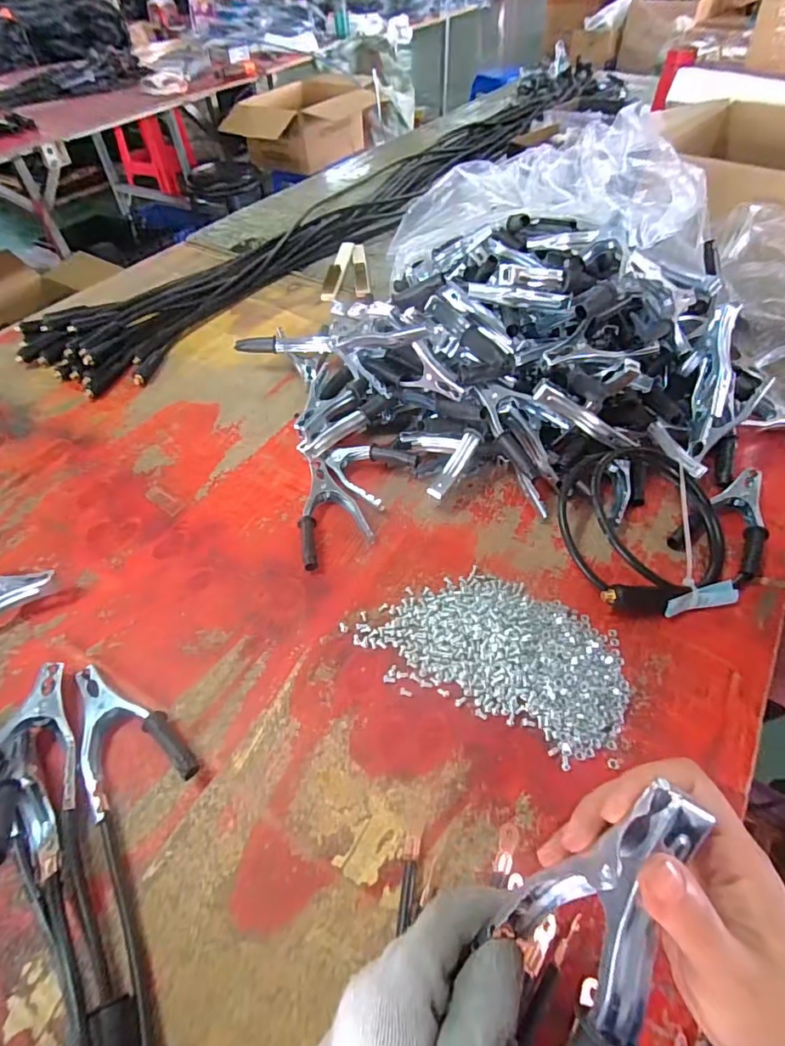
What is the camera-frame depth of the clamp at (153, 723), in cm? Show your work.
Edges: (88, 665), (99, 823)
Real span parallel to the image plane ≈ 13.8 cm
Apparent span = √((99 − 88)² + (823 − 665)²) = 158 px
Focal length ≈ 500 px
Distance from the camera = focal length × real span / apparent span = 500 × 13.8 / 158 = 43.7 cm
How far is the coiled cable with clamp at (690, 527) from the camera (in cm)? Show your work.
Edges: (560, 531), (768, 533)
Real span parallel to the image plane ≈ 22.1 cm
Apparent span = √((768 − 560)² + (533 − 531)²) = 208 px
Distance from the camera = focal length × real span / apparent span = 500 × 22.1 / 208 = 53.1 cm
